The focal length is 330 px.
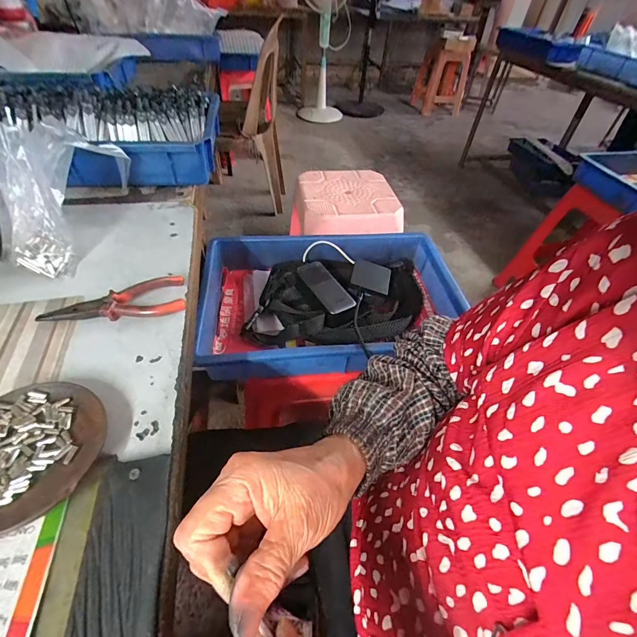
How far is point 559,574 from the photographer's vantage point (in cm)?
16.7

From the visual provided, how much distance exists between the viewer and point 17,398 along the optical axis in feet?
0.919

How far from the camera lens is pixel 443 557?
0.223 meters

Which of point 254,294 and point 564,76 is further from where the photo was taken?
point 564,76

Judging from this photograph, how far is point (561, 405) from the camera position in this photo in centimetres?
18.7

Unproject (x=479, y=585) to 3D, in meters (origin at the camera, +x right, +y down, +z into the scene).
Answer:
(0.094, 0.156, 0.193)

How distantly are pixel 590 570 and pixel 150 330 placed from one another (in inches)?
15.26

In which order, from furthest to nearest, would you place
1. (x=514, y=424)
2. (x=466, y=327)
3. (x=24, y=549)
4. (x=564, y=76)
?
(x=564, y=76) > (x=466, y=327) > (x=24, y=549) > (x=514, y=424)

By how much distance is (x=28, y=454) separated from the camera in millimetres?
256

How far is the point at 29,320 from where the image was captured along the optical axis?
351 millimetres

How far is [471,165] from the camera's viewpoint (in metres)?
2.084

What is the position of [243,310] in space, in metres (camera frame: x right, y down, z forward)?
(-0.138, -0.014, 0.611)

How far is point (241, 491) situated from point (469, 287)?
65.09 inches

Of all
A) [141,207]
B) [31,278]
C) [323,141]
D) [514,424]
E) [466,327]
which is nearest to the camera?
[514,424]

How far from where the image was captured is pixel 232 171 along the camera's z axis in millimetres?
2073

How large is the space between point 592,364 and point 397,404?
13.2 cm

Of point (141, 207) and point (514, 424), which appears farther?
point (141, 207)

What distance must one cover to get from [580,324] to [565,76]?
5.175 feet

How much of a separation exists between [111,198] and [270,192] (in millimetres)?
1365

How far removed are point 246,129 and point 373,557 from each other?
166.9cm

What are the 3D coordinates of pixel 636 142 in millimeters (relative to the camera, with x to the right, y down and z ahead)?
(1828, -1008, 1894)

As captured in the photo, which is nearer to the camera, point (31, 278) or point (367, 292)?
point (31, 278)

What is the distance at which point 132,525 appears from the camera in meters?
0.229
